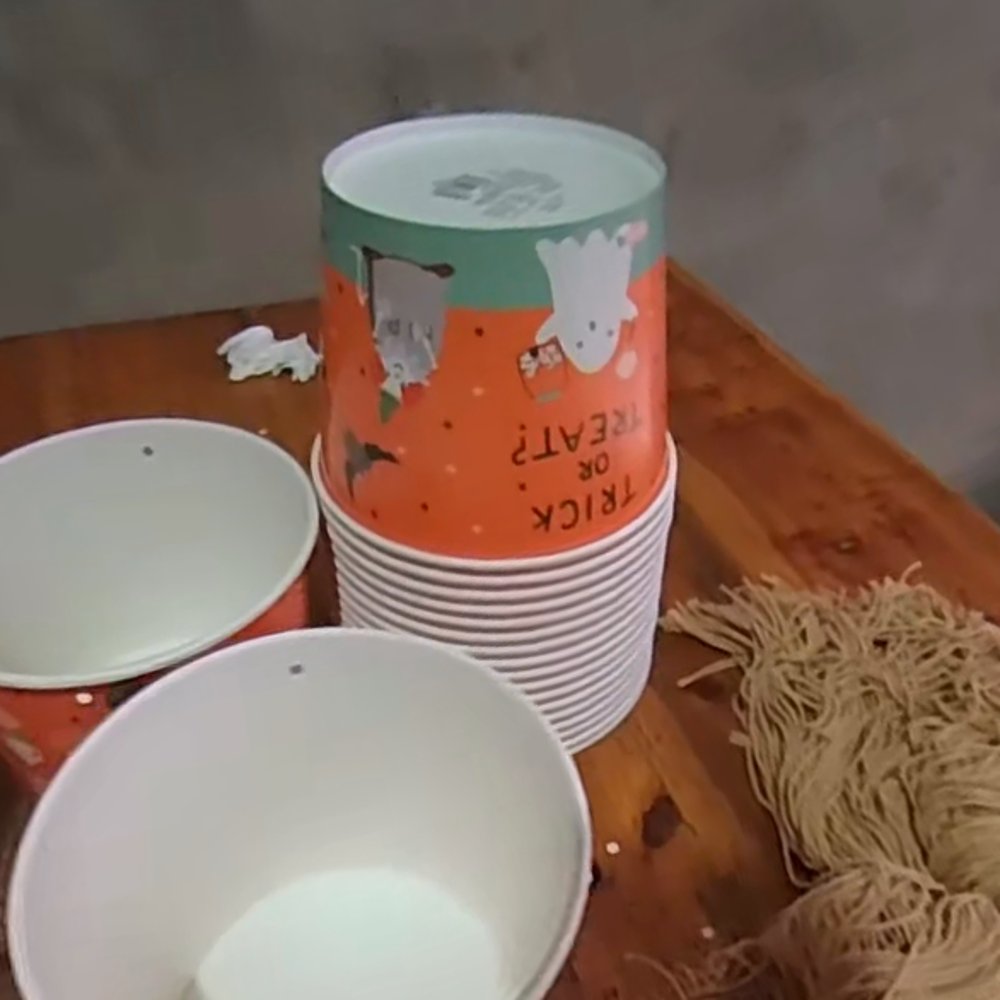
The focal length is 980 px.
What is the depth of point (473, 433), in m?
0.377
